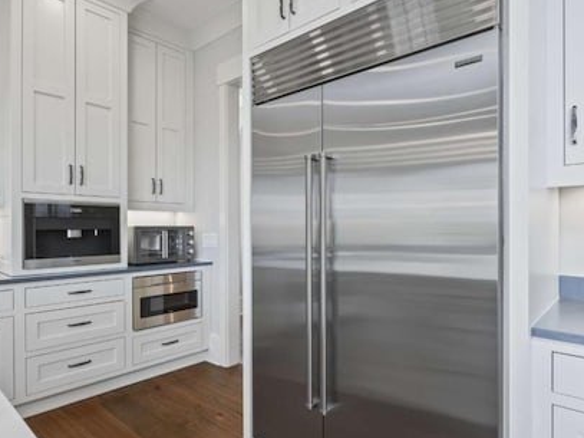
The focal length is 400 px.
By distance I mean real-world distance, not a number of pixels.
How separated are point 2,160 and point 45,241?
608mm

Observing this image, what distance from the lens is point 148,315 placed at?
3.19m

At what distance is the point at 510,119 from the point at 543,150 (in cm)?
28

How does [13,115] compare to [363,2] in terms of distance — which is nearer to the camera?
[363,2]

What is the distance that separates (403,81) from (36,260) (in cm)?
252

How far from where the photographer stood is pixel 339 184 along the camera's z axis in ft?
5.56

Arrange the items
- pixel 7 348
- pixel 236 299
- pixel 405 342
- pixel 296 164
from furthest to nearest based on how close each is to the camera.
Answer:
pixel 236 299 > pixel 7 348 > pixel 296 164 > pixel 405 342

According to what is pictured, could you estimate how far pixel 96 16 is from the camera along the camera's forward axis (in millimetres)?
3017

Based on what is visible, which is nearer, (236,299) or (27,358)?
(27,358)

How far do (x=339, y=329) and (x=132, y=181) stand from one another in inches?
95.5

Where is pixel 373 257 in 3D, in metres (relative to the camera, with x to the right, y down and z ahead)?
(0.32, 0.15, 1.57)

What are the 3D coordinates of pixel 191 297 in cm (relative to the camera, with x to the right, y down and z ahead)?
(-85, 67, 348)

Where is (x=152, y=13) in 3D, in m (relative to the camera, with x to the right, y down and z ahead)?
(-1.17, -1.73, 3.47)

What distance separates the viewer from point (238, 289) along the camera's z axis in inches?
141

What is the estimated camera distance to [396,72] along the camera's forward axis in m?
1.49

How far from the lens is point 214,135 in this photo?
3602 mm

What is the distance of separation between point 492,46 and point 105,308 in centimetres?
286

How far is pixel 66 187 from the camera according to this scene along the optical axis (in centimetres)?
285

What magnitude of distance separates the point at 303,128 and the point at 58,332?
2.16 m

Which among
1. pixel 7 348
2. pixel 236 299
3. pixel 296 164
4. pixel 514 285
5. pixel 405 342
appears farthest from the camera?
pixel 236 299

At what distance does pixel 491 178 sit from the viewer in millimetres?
1240

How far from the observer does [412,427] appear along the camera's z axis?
4.77 ft
